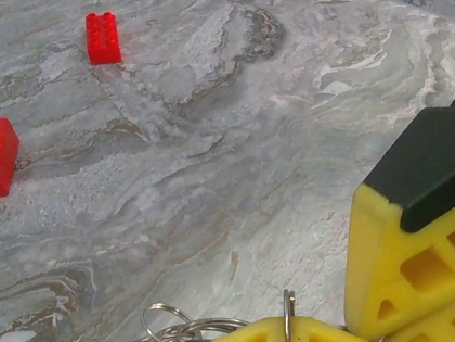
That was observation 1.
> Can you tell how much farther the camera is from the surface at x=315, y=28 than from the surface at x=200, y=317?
23.4 centimeters.
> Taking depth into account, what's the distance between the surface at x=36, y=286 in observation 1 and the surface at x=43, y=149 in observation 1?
13.0 centimeters.
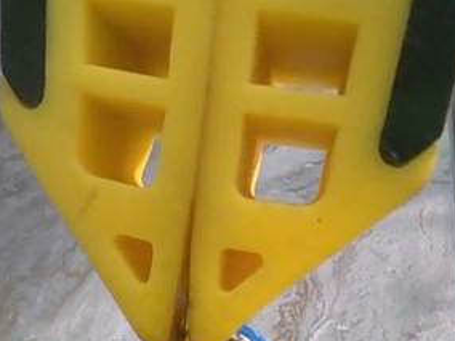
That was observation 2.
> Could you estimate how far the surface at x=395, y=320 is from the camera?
31.8 centimeters.
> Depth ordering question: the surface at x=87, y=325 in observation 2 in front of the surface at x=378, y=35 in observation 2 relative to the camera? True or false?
False.
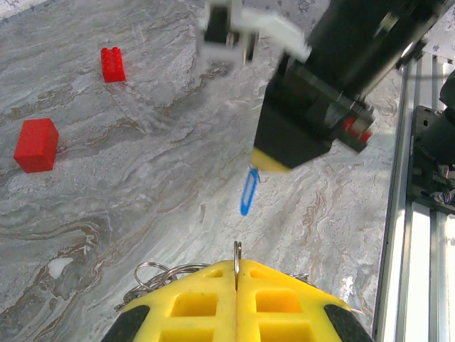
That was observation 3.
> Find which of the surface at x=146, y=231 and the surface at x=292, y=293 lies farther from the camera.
The surface at x=146, y=231.
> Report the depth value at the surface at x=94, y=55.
47.4 centimeters.
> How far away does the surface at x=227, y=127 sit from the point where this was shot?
39.7 centimeters.
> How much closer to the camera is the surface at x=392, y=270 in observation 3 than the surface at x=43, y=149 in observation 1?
9.6 centimeters.
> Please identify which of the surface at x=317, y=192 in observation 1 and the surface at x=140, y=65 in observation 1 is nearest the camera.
The surface at x=317, y=192 in observation 1.
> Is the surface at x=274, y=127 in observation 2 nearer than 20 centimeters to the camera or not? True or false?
True.
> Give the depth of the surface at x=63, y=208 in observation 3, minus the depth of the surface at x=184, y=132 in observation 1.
-10.2 centimeters.
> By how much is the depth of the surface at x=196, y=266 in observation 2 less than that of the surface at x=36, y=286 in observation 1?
23.0 centimeters.
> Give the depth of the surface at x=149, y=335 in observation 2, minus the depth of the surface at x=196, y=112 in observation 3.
-33.0 centimeters.
